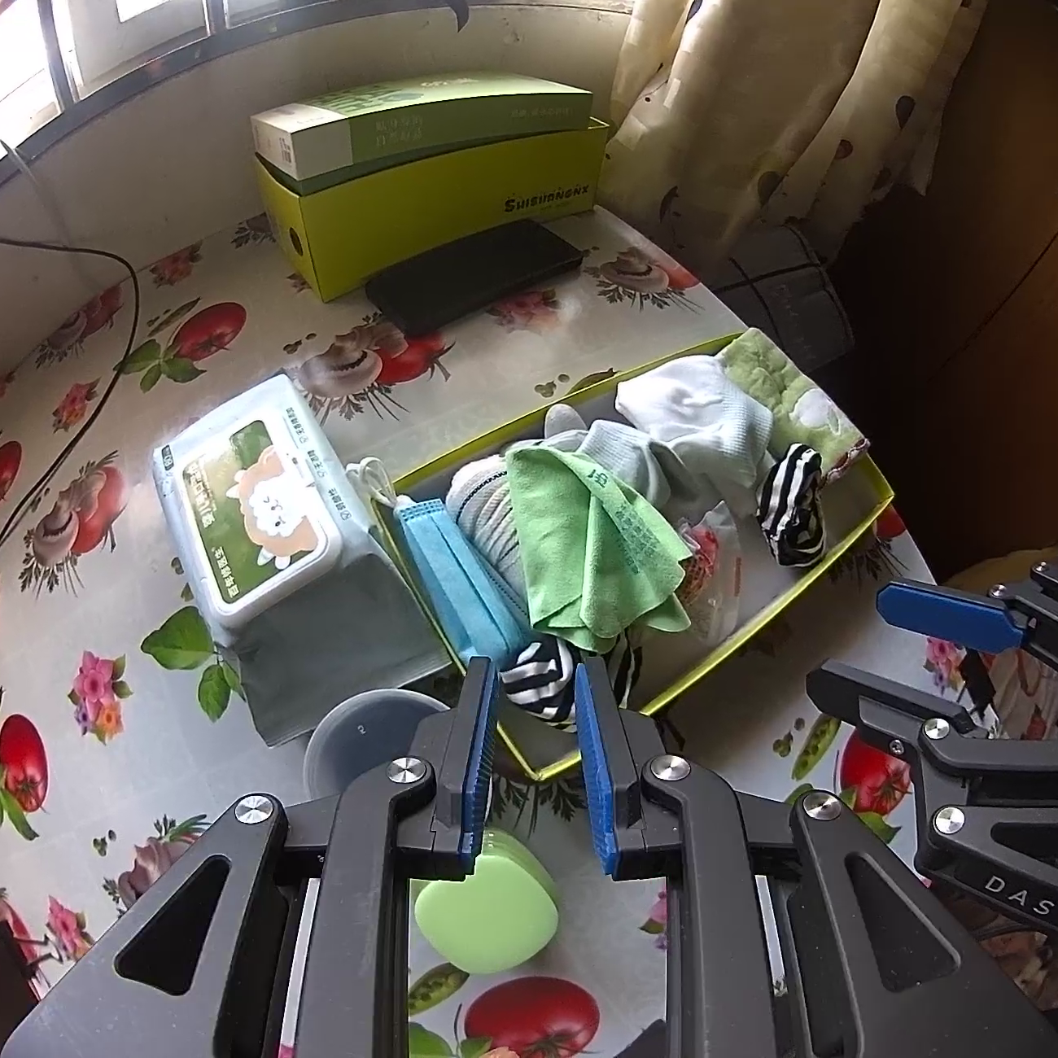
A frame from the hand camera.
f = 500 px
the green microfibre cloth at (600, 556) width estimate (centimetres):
7.1
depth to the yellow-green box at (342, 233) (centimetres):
28.3
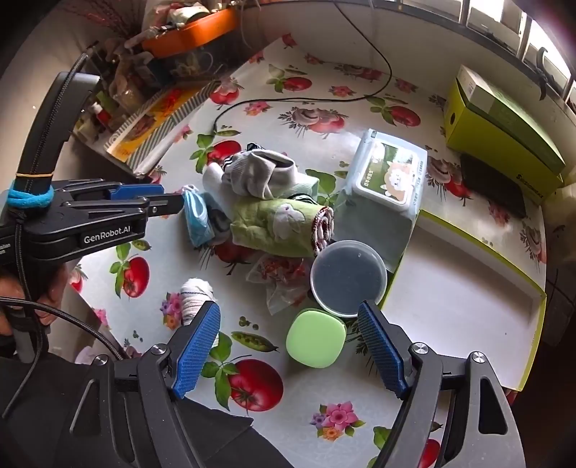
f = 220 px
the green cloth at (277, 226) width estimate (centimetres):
5.8
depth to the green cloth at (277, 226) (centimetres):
22.2
